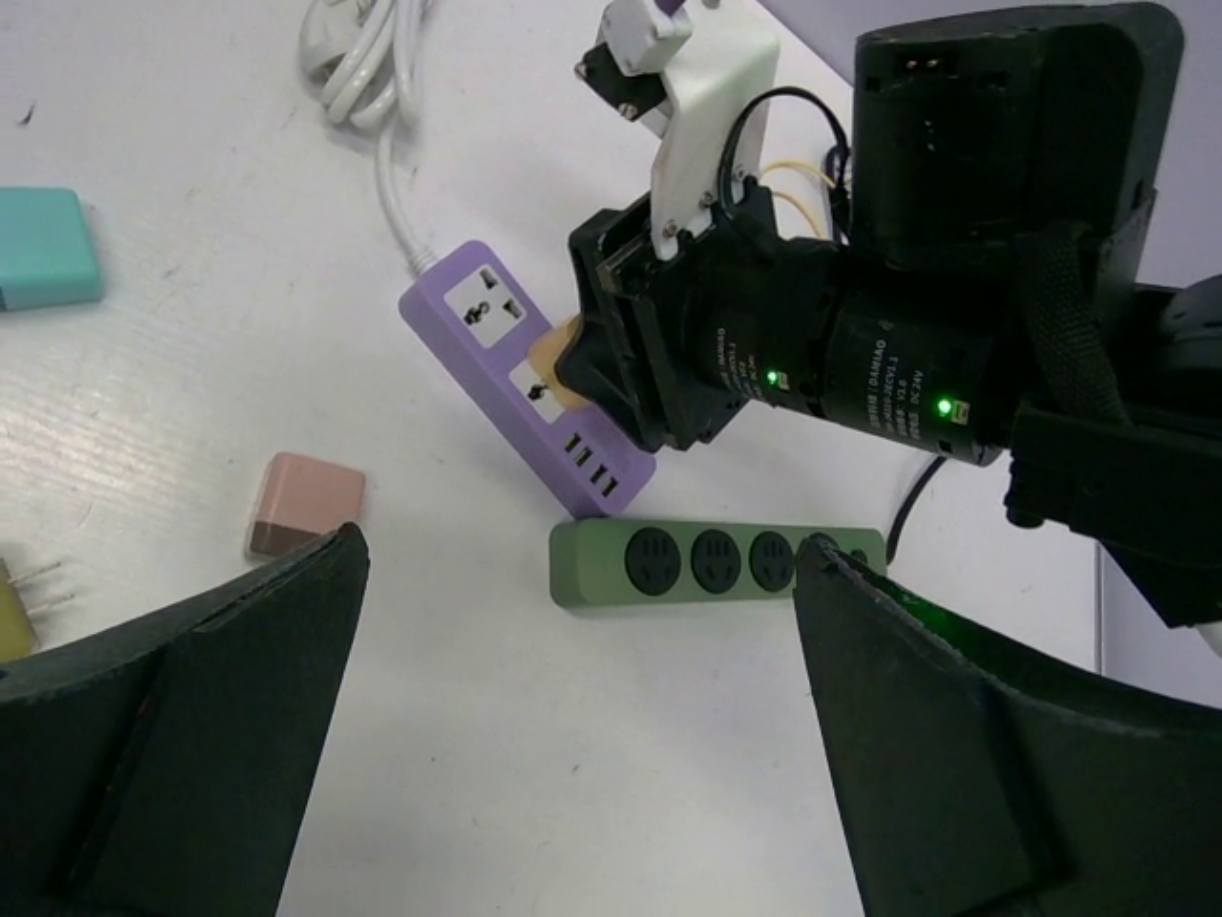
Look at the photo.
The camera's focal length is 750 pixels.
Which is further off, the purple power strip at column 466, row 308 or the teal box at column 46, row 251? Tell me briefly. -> Probably the purple power strip.
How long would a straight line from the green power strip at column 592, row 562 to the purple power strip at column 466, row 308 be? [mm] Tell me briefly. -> Around 144 mm, point to point.
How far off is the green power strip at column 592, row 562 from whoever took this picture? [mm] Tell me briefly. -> Looks like 388 mm.
